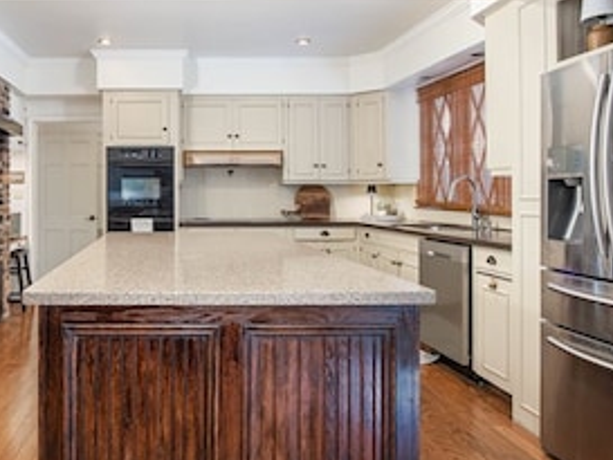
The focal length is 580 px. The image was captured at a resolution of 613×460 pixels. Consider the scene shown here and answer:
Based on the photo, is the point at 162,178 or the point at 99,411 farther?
the point at 162,178

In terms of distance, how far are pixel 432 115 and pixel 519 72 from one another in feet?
7.77

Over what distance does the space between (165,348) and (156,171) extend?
11.9ft

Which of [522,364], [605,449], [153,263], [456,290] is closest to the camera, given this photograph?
[153,263]

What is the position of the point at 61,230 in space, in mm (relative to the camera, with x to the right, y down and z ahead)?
(-2666, 4, 5912)

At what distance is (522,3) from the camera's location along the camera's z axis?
10.5 ft

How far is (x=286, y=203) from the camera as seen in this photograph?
6243mm

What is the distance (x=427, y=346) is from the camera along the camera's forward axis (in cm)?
462

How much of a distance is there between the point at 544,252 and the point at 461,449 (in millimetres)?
985

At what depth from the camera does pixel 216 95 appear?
568 cm

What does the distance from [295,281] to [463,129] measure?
3582 mm

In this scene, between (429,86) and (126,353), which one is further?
(429,86)

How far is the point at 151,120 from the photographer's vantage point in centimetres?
512

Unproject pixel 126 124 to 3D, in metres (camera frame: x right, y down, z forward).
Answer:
(-1.66, -0.97, 5.06)

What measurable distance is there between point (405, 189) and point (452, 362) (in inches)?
83.3

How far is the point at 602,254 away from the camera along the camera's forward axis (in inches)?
99.1

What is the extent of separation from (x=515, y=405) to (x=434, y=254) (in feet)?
3.89

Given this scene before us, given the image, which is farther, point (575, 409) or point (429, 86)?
point (429, 86)

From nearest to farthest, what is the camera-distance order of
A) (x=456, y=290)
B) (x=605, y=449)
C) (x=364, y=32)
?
(x=605, y=449) → (x=456, y=290) → (x=364, y=32)

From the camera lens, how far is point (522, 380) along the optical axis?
3.33 m

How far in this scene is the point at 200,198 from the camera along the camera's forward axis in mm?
6050

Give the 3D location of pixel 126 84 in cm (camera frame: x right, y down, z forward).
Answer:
(-166, -134, 506)

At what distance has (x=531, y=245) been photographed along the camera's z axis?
3.18 meters
